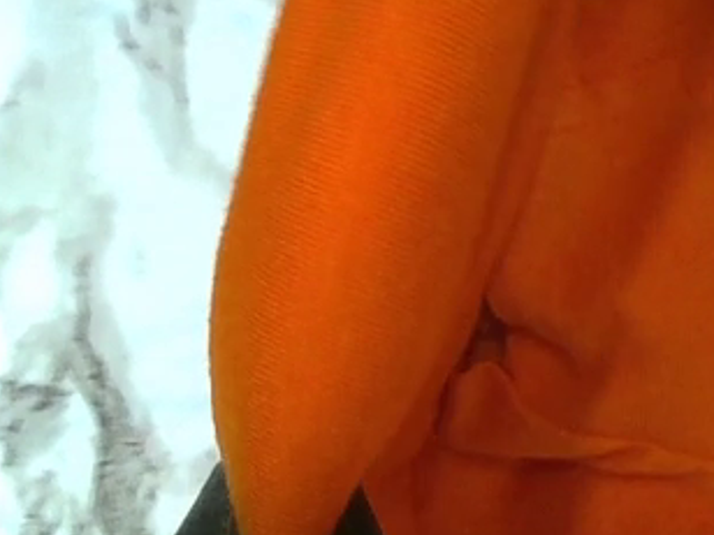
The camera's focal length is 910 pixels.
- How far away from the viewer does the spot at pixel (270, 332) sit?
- 101 millimetres.
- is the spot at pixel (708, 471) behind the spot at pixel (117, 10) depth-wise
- No.
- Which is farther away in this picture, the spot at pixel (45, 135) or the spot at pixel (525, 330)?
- The spot at pixel (45, 135).
